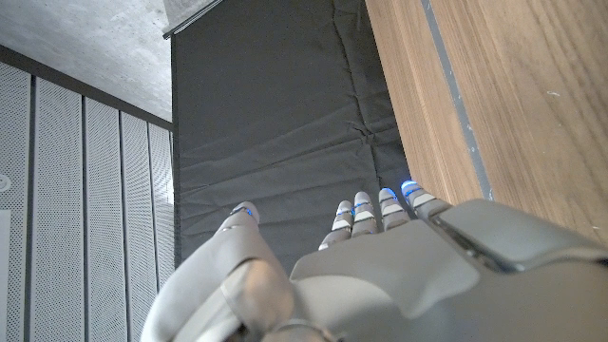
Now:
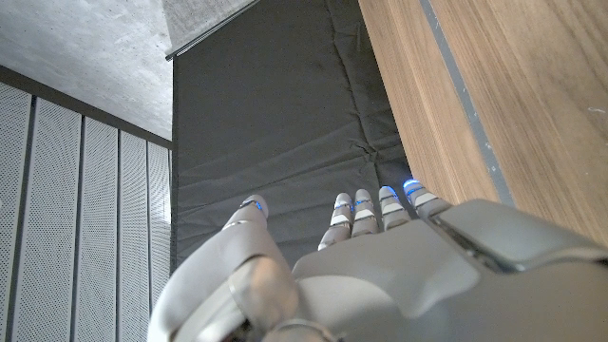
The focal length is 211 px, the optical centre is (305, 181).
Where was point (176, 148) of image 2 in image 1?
[176, 130]
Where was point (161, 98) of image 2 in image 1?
[160, 78]
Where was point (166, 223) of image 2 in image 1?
[169, 204]
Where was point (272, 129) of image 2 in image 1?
[271, 111]
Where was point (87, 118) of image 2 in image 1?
[87, 98]
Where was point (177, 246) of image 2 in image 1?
[181, 225]
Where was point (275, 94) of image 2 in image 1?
[273, 75]
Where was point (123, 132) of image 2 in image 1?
[123, 113]
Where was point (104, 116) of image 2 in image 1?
[104, 96]
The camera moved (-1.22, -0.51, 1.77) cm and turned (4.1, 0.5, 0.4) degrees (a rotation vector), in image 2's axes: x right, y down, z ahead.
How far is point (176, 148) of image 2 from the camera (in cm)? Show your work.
In image 1: (176, 130)
Lens distortion: small
Without the rotation = (176, 130) rotated by (-4.1, -0.5, -0.4) degrees = (175, 146)
Shift in y = 146 - 148 = -2 px, too small to triangulate
Depth by eye ≈ 91.2 cm
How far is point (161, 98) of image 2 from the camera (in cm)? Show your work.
In image 1: (160, 78)
Lens distortion: small, but non-square pixels can throw off triangulation
Depth by eye ≈ 137.8 cm
